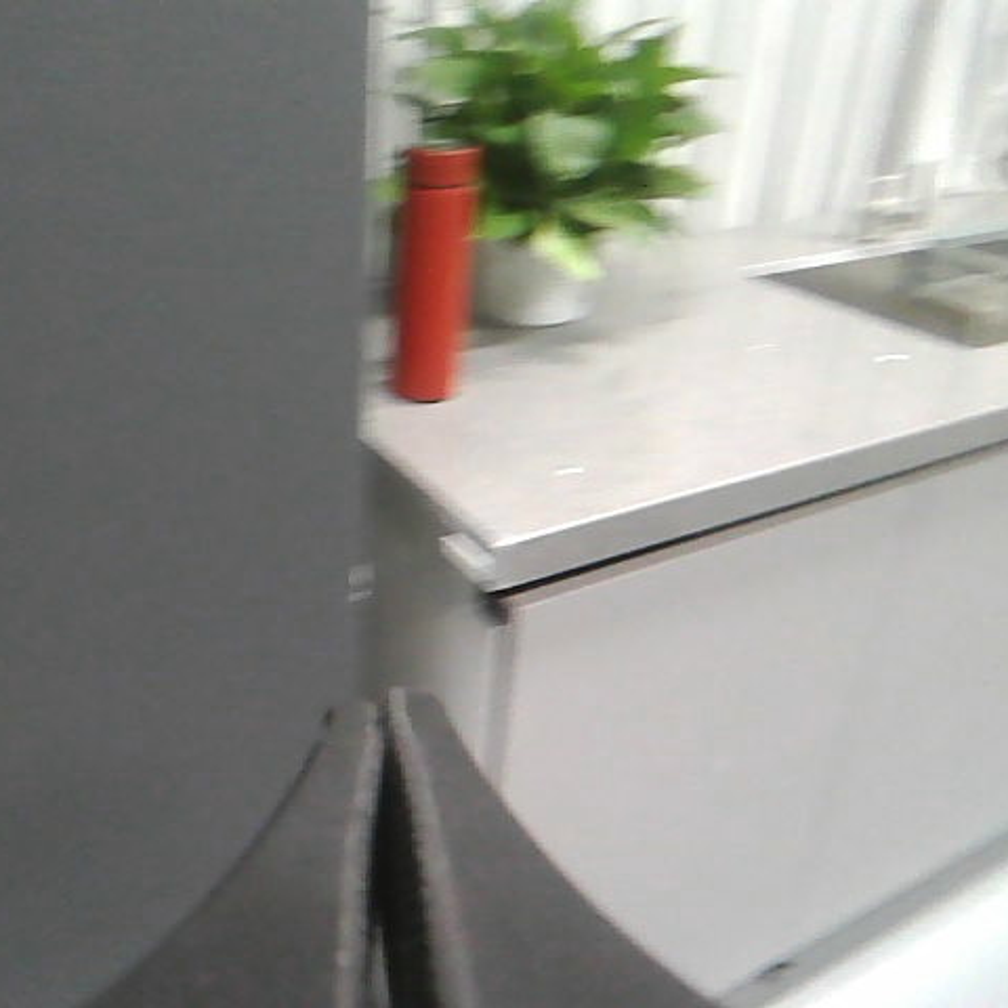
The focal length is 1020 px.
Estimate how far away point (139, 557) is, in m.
0.523
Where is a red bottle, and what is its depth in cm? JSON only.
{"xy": [435, 267], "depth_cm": 91.2}
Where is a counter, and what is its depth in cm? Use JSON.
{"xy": [715, 418], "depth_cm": 96.6}
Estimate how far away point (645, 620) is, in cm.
87.8
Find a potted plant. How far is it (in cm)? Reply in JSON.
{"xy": [547, 127], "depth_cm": 96.9}
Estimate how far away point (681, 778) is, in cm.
101.3
